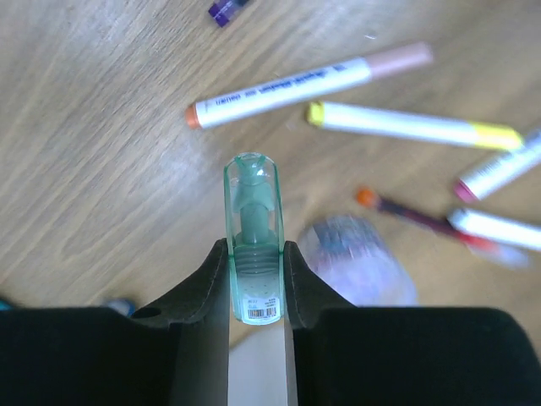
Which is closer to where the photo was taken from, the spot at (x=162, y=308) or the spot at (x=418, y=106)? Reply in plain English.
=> The spot at (x=162, y=308).
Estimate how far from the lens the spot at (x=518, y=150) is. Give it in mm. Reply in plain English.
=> It's about 192 mm away.
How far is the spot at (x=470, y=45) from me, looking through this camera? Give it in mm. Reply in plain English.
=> It's about 167 mm away.
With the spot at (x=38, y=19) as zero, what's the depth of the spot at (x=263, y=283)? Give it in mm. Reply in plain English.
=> Estimated -21 mm.
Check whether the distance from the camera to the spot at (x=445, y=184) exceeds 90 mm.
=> Yep.
